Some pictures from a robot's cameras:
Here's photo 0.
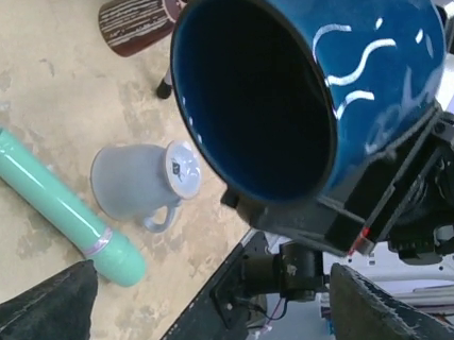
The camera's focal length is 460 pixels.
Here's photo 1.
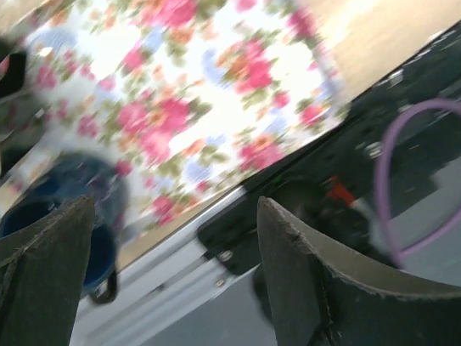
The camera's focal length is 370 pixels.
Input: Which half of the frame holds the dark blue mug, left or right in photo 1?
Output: left
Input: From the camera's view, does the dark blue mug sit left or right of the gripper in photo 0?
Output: right
